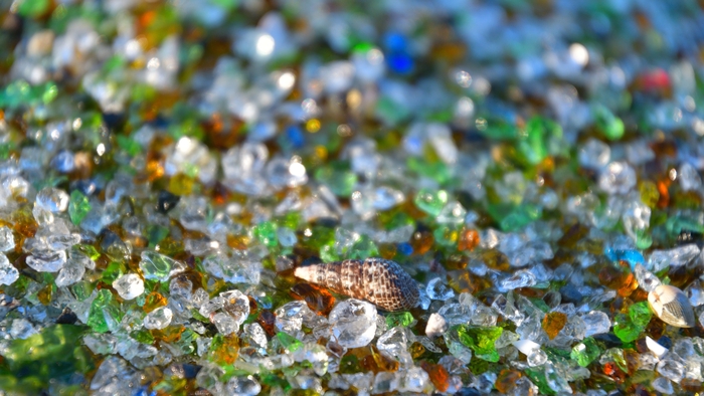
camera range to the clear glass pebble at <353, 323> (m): 0.10
